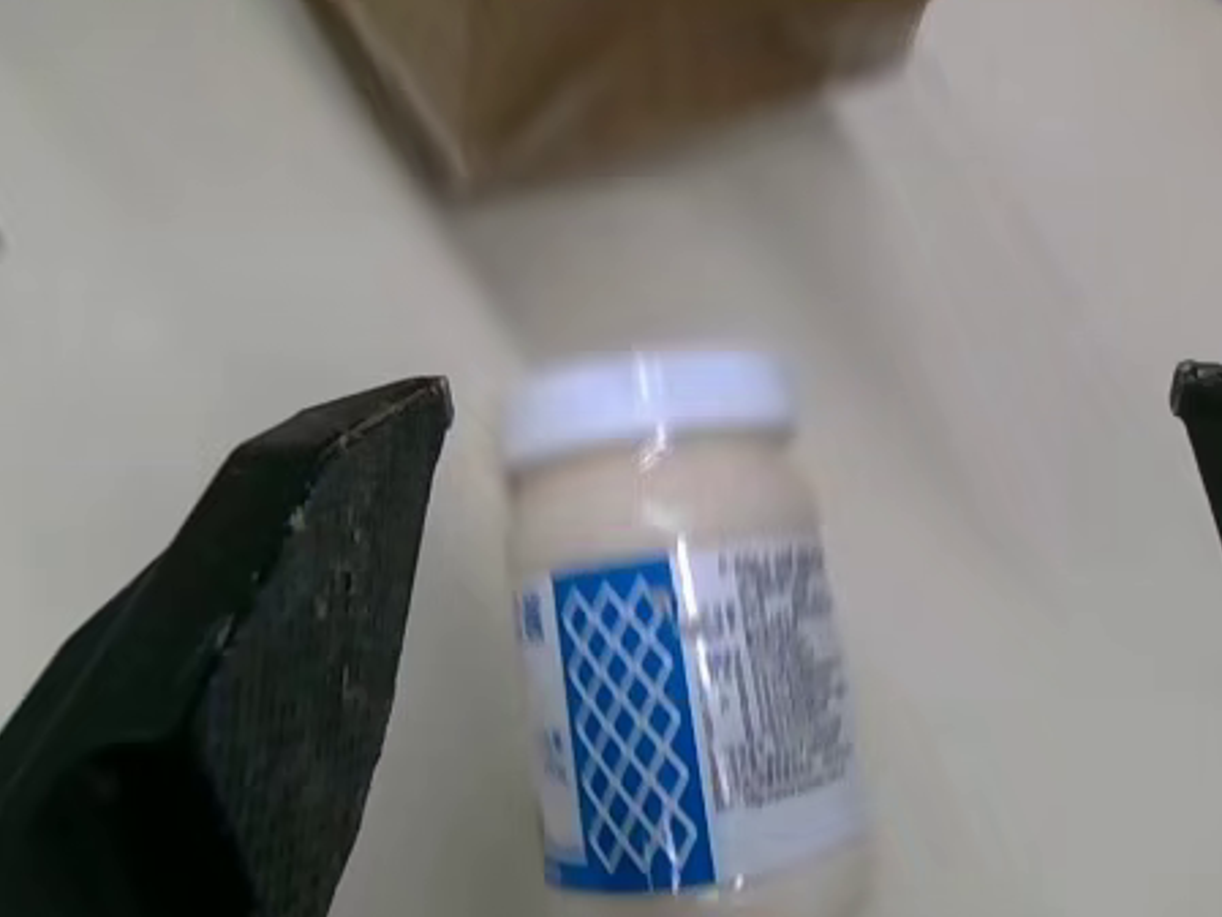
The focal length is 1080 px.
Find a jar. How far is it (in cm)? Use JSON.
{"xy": [679, 640], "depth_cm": 13.4}
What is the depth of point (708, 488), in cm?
14.1
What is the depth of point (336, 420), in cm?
8.4
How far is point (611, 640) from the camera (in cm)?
13.5
